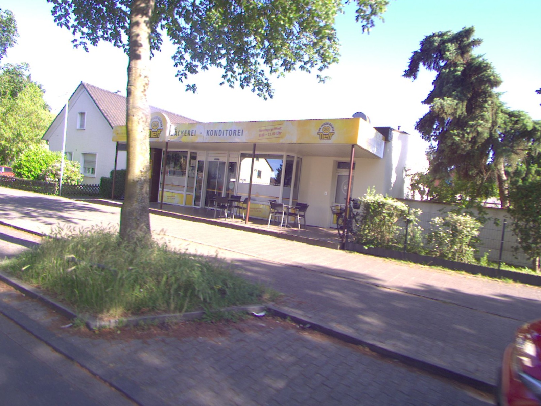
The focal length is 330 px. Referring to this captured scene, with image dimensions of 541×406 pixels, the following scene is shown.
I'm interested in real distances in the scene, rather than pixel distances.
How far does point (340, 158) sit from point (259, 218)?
388 centimetres

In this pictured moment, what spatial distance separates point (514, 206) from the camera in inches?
315

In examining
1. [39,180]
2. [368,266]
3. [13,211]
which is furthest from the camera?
[39,180]

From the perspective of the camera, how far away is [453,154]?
9.01 m

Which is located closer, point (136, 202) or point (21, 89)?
point (136, 202)

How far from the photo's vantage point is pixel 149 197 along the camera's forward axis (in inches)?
206

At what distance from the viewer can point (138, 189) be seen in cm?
513

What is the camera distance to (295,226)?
39.0ft

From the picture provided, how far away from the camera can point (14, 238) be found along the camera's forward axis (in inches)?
304

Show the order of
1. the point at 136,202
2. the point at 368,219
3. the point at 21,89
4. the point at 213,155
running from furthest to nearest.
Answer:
1. the point at 21,89
2. the point at 213,155
3. the point at 368,219
4. the point at 136,202

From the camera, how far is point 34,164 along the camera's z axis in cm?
2128

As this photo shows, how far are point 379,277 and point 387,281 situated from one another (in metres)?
0.31

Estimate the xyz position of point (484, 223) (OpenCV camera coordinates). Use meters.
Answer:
(5.92, 0.56, 8.86)

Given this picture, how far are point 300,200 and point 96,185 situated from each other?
14780mm

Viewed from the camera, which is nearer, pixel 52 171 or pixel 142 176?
pixel 142 176

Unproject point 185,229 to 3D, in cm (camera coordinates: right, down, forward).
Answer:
(-257, 79, 1034)

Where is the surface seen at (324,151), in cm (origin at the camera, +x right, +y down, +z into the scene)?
(181, -165, 1104)

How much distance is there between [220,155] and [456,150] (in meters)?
9.52

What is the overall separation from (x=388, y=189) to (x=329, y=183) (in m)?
2.16

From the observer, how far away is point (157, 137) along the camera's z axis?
14070mm

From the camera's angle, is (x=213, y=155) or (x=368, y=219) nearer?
(x=368, y=219)

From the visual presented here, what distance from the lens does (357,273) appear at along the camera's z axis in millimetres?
6568

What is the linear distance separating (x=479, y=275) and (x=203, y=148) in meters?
11.0
